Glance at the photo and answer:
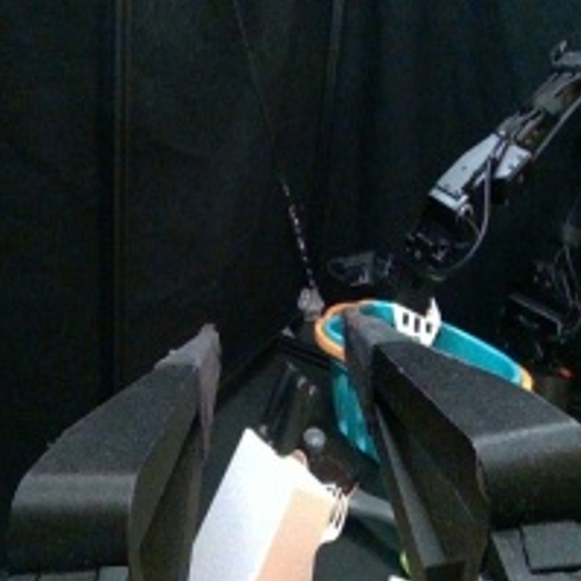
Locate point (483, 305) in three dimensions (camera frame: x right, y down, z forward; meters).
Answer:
(0.384, 0.021, 0.928)

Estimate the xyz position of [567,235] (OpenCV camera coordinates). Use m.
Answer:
(0.460, -0.070, 0.770)

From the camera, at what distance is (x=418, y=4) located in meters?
0.931

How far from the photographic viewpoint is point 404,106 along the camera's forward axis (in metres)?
0.967

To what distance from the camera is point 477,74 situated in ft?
2.987

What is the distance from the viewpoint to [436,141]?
3.145ft

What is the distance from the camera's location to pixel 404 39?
945 millimetres

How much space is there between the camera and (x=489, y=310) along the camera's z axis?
0.926m

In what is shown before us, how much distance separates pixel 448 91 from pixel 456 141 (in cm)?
7.8

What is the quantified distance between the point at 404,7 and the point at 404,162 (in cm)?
23.8

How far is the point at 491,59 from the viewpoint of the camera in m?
0.896

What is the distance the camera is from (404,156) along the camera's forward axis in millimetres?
982

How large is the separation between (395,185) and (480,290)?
239 millimetres

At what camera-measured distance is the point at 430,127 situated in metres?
0.959

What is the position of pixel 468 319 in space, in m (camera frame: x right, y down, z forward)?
(0.361, 0.044, 0.943)
